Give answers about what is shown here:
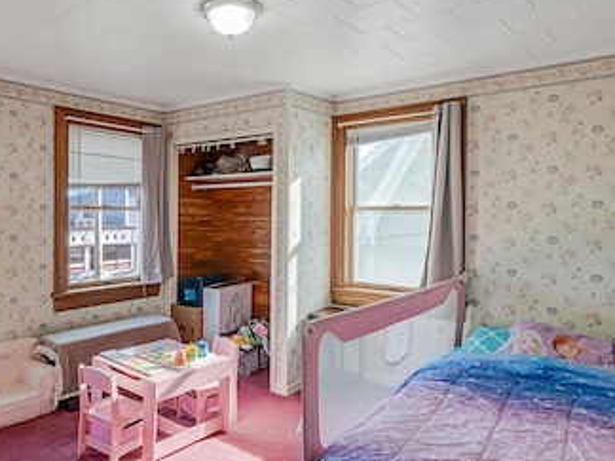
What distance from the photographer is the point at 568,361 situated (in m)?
3.09

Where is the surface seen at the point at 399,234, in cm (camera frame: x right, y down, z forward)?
(72, 2, 437)

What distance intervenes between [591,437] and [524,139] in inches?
84.1

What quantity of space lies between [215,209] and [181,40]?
2.74 m

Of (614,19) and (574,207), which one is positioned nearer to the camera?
(614,19)

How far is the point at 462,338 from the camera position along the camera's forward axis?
3.83 metres

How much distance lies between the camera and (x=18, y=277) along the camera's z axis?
11.7ft

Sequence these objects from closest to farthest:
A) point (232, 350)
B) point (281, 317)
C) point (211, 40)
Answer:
point (211, 40) → point (232, 350) → point (281, 317)

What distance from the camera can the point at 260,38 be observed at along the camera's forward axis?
113 inches

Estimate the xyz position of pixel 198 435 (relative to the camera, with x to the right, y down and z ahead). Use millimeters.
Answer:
(-723, 1315, 3201)

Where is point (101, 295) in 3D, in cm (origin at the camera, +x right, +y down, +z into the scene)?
(-183, 57, 419)

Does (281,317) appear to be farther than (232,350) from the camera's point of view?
Yes

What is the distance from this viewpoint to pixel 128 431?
293 cm

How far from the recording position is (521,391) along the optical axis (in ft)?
8.79

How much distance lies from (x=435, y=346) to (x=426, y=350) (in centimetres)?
13

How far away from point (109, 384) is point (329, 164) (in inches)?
105

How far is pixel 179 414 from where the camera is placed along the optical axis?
356cm

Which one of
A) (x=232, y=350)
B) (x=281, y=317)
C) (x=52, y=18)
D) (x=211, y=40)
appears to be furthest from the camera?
(x=281, y=317)

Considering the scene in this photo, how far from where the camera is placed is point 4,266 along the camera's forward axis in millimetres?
3469

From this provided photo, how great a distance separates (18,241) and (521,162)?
3.73 meters

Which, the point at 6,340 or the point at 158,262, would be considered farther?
the point at 158,262

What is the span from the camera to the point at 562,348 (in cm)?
326

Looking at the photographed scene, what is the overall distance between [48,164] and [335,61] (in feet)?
7.71
